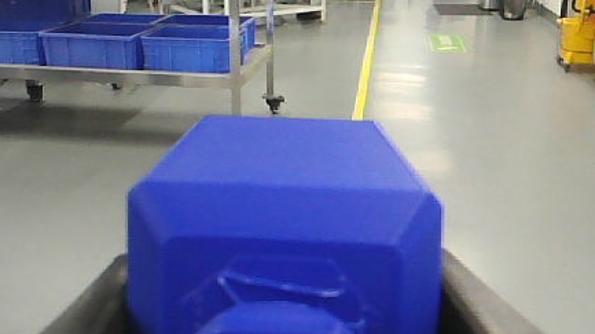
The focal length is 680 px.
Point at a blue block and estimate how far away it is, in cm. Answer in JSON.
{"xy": [324, 230], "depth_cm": 9.1}
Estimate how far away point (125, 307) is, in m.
0.098
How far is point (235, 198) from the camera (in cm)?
9.7
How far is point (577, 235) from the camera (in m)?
2.375
